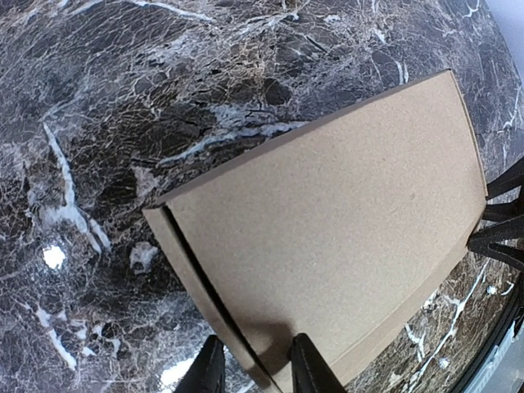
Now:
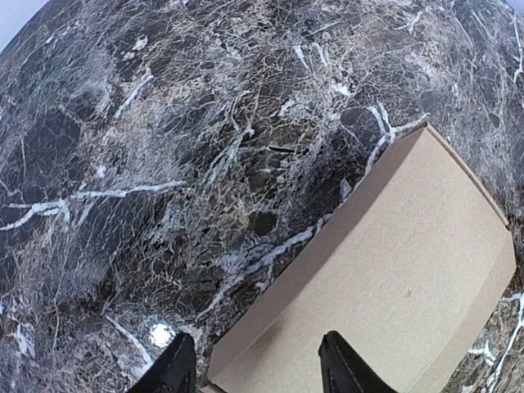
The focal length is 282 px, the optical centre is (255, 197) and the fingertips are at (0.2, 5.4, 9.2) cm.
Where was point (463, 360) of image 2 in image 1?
[401, 340]
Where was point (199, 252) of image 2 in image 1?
[197, 89]
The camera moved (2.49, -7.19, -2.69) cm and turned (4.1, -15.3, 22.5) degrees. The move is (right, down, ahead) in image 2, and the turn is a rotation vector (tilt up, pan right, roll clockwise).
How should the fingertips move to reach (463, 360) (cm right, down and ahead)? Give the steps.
In image 1: (401, 340)
Lens distortion: too large to triangulate
Depth ≈ 16.4 cm
Right of the camera ≈ 17.7 cm
Down from the camera ≈ 13.8 cm
From the fingertips = (right, down, depth) − fingertips = (17.7, 13.8, 16.4) − (0.2, 5.4, 9.2) = (17.5, 8.4, 7.2) cm
Between the fingers? no
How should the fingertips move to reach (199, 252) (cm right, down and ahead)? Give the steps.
In image 1: (197, 89)
Lens distortion: small
Without the rotation = (197, 89) rotated by (-4.1, 15.3, -22.5) degrees = (241, 129)
Shift in y = 129 − 252 = -123 px
Pixels from centre = 129 − 197 = -68 px
Depth = (focal length × move down − pixels from centre × move ahead) ÷ shift = (282 × (-7.19) − (-68) × (-2.69)) ÷ (-123) = (-2027.58 − 182.92) ÷ (-123) = -2210.5 ÷ (-123) = 18.0 cm
Right of the camera ≈ -3.7 cm
Down from the camera ≈ 3.6 cm
From the fingertips = (right, down, depth) − fingertips = (-3.7, 3.6, 18.0) − (0.2, 5.4, 9.2) = (-3.9, -1.8, 8.8) cm
Between the fingers? no
